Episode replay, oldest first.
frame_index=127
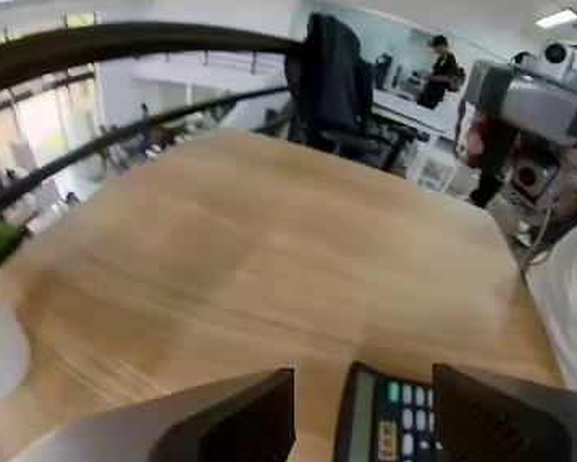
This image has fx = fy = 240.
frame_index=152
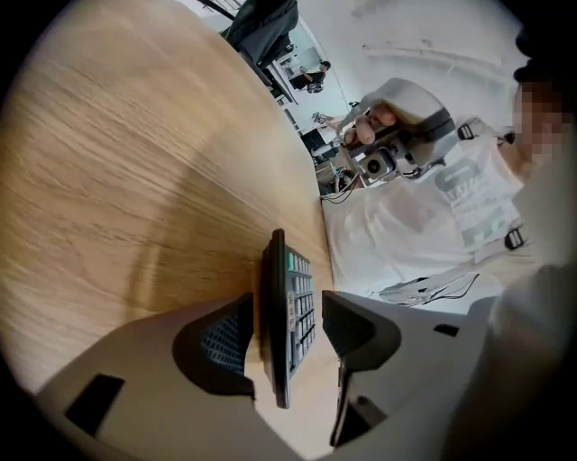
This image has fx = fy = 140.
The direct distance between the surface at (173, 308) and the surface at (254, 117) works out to 12 inches.
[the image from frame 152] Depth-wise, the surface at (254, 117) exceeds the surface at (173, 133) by 5 inches.
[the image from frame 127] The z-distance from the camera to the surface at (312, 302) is 11 inches.
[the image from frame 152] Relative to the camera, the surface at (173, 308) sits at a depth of 3 inches.
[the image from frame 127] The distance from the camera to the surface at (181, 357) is 9 inches.
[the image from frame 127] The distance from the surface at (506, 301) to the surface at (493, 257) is 4 inches.
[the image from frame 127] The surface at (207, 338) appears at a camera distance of 9 inches.
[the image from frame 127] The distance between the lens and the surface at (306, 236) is 14 inches.
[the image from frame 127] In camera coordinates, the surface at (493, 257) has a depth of 14 inches.
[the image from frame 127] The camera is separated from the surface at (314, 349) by 9 inches.
